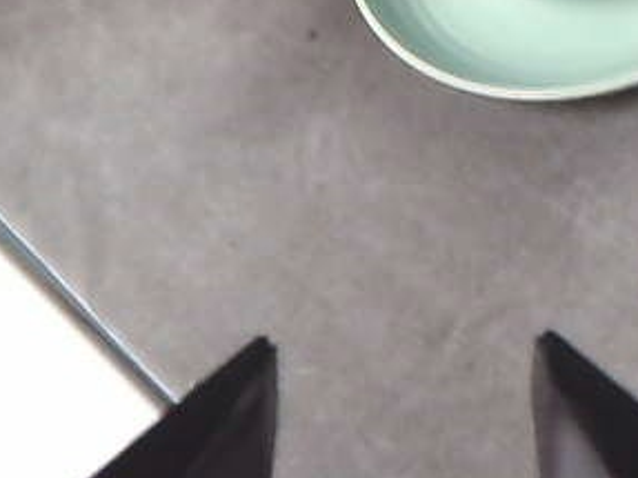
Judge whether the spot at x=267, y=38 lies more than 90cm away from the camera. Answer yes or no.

no

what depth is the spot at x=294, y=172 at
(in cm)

41.6cm

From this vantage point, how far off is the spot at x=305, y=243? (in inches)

15.8in

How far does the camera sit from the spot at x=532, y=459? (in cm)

33.4cm

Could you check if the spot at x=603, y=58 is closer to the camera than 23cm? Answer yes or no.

no

